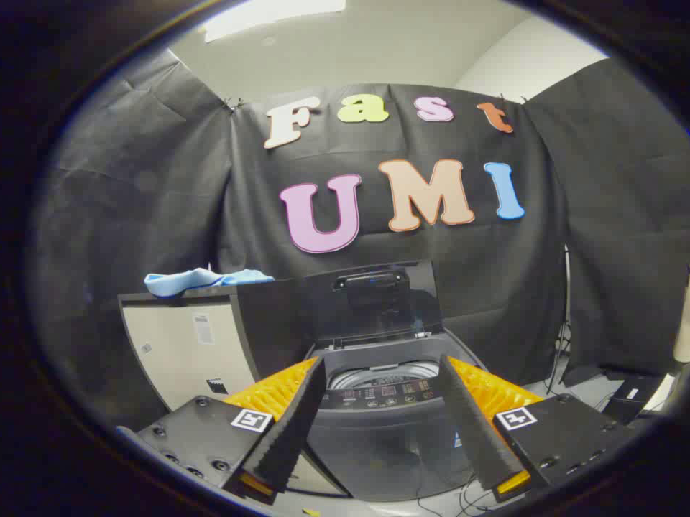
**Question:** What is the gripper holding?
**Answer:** Nothing

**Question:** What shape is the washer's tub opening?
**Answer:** Round

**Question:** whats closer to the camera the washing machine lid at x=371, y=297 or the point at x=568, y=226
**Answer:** The washing machine lid at x=371, y=297.

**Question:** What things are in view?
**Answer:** Washing machine, cabinet, blue cloth, black curtains, colourful letters, gripper

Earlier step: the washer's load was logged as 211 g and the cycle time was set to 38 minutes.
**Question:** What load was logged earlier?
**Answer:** The logged load was 211 g.

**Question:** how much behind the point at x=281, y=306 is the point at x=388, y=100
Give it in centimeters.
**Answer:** 37.8 centimetres.

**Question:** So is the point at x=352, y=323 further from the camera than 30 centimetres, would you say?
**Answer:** Yes.

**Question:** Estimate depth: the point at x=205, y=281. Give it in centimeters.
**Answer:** 35.7 centimetres.

